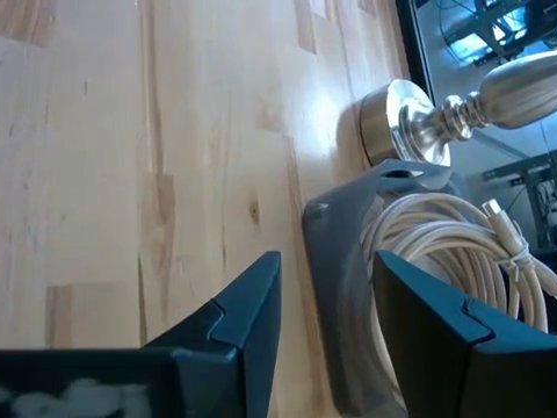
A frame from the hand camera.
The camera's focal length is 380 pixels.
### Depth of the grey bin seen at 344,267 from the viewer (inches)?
It's 10.7 in away.

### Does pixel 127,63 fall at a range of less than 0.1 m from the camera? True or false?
False.

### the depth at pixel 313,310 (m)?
0.294 m or so.

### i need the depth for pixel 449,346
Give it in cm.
It's roughly 6.8 cm from the lens.

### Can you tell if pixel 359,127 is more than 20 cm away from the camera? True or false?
True.

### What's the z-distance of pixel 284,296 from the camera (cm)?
Roughly 27.9 cm from the viewpoint.

